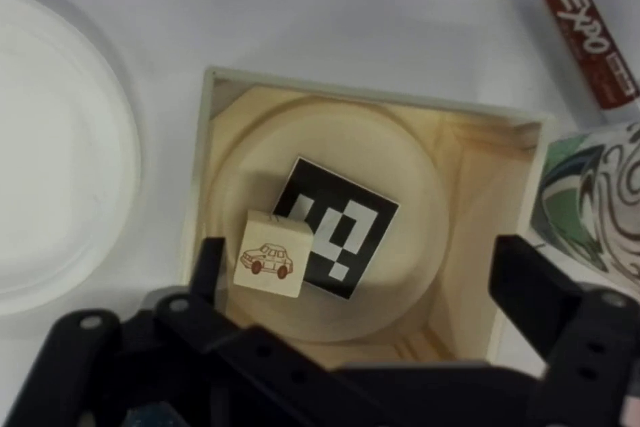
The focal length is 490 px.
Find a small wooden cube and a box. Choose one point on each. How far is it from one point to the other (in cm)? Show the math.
Small wooden cube: pixel (279, 236), depth ≈ 20.8 cm
Box: pixel (483, 142), depth ≈ 20.7 cm
Difference in the image plane ≈ 9.4 cm
Depth difference = 20.8 - 20.7 = 0.1 cm
Total distance = √(difference in the image plane² + depth difference²) = √(9.4² + 0.1²) = 9.4 cm
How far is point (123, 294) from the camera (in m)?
0.249
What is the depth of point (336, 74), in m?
0.232
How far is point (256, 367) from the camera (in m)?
0.087
